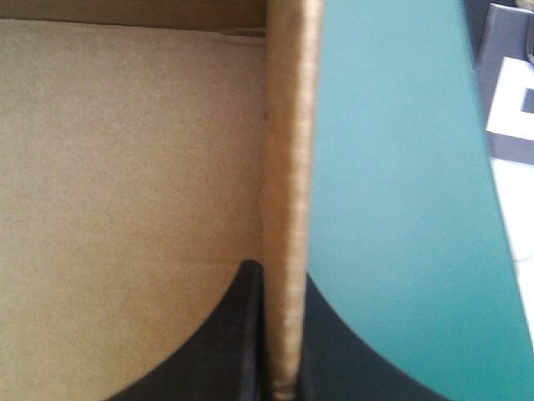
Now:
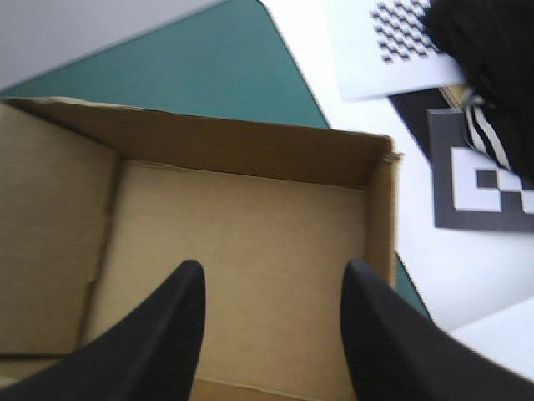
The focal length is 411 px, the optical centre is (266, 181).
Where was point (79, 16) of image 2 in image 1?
out of view
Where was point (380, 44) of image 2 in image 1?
out of view
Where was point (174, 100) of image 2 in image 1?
out of view
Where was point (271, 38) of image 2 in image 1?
out of view
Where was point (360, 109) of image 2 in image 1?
out of view
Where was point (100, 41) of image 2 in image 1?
out of view
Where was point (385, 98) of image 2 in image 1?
out of view
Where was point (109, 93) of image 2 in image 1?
out of view
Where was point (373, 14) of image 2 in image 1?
out of view
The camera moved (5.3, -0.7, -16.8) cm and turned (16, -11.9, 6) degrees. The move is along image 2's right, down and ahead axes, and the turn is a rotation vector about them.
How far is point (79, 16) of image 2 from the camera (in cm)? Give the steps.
In image 1: out of view, so can't triangulate
Estimated depth ~ 43.4 cm
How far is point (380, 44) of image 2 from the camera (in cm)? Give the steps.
In image 1: out of view, so can't triangulate
Estimated depth ~ 43.0 cm
